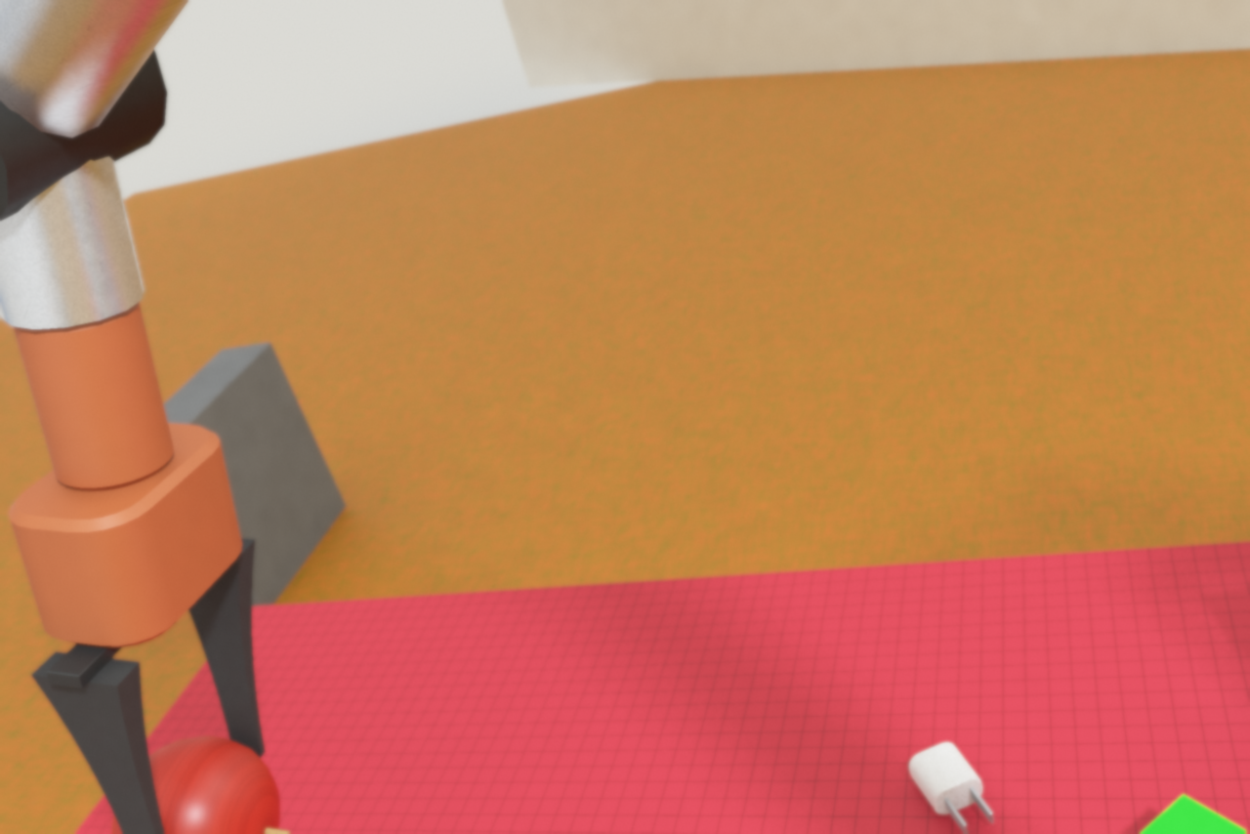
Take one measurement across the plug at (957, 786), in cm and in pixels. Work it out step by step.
Real span ≈ 2.4 cm
Edge pixels: (931, 805), (975, 774)
Span in the image = sqrt((975 - 931)^2 + (805 - 774)^2) = 54 px
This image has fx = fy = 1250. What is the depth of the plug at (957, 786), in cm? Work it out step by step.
Distance from the camera = focal length * real span / span in the image = 1250 * 2.4 / 54 = 55.6 cm
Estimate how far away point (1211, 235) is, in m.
2.554
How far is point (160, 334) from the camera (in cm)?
392.1
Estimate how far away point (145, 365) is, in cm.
43.5
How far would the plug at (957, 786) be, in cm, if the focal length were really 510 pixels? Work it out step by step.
Distance from the camera = focal length * real span / span in the image = 510 * 2.4 / 54 = 22.7 cm
